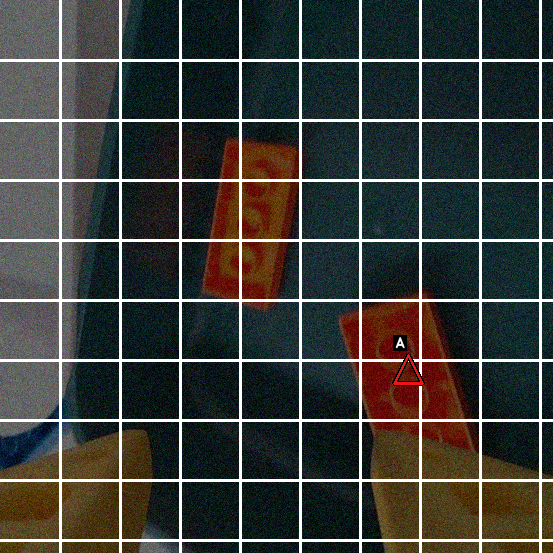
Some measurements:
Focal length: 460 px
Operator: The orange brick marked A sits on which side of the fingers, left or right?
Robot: Right.
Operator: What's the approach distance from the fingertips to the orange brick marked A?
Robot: 2.3 in.
